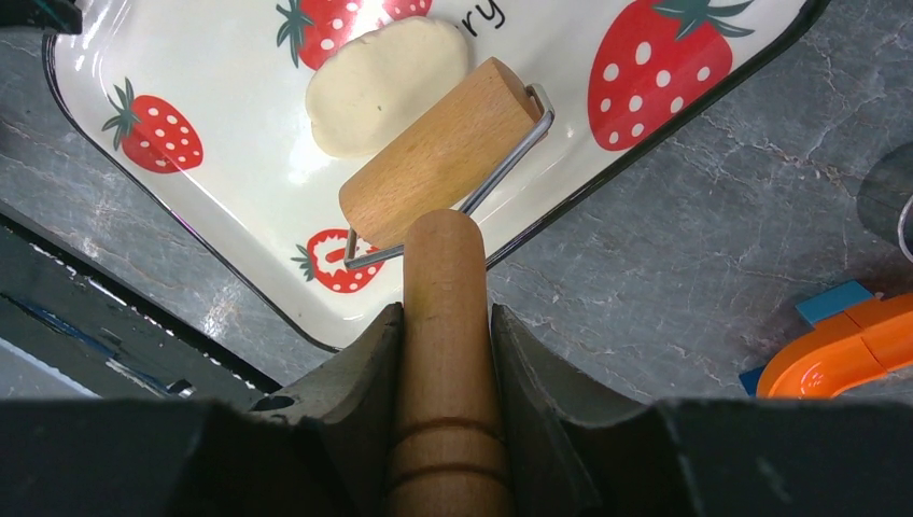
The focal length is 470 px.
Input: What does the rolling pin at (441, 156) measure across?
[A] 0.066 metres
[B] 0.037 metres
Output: B
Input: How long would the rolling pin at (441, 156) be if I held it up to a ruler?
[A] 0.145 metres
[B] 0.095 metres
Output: B
